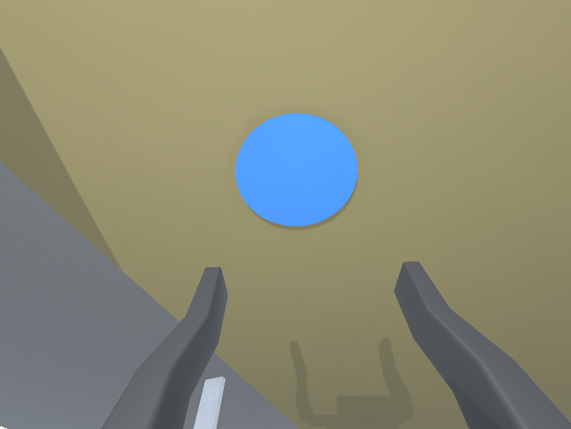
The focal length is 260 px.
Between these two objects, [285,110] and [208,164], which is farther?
[208,164]

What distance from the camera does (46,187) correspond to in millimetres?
216

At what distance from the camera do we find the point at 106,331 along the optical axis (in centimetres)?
188.6

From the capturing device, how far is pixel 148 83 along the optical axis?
0.171 m

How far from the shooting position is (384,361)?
1.200 feet

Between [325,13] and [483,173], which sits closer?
[325,13]

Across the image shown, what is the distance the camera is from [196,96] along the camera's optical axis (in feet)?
0.573

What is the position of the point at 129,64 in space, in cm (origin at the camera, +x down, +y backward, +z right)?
(-9.3, -16.5, -9.7)

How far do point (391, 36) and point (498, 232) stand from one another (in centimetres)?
19.3

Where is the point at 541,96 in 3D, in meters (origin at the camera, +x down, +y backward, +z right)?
(-0.076, -0.171, 0.166)

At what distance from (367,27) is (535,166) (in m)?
0.166

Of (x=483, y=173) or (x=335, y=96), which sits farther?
(x=483, y=173)

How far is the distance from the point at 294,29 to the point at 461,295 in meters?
0.298

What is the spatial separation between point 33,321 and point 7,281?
0.418 m

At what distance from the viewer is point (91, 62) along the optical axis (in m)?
0.164

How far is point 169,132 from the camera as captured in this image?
7.43 inches

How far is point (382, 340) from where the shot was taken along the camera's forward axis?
0.337 m
